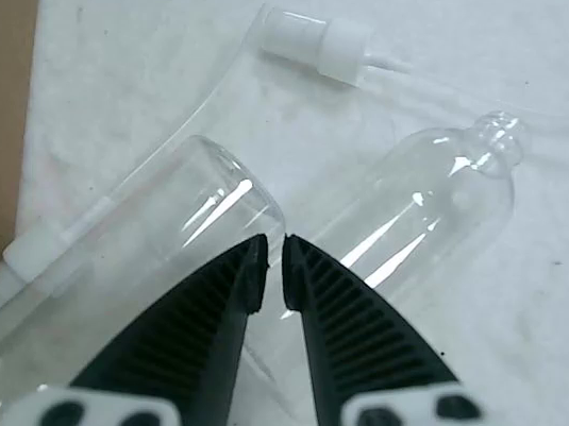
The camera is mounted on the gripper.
> Tell me the distance from the camera to the spot at (499, 422). (in metres)
The depth is 0.074 metres.
> Give me the depth of the spot at (372, 176). (in metres)
About 0.208 metres.
> Is the spot at (157, 80) in excess of 0.5 metres from the lens? Return a boolean.
False
